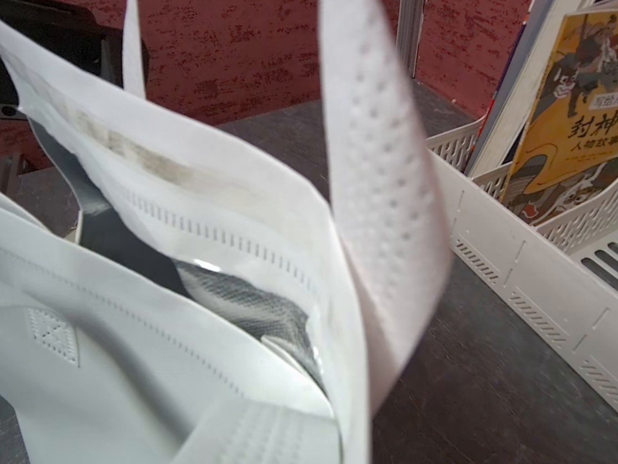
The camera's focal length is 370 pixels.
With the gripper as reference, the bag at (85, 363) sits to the left.
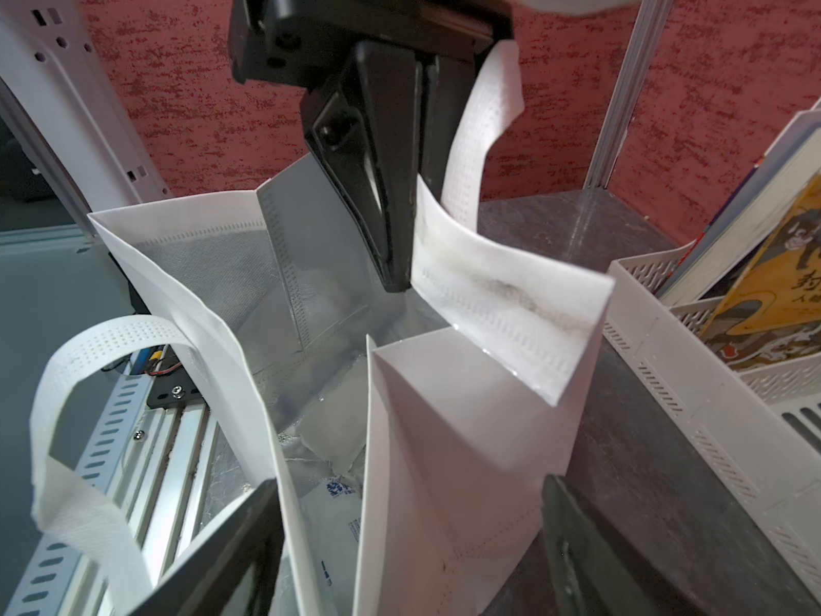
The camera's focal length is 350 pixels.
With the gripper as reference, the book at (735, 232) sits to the right.
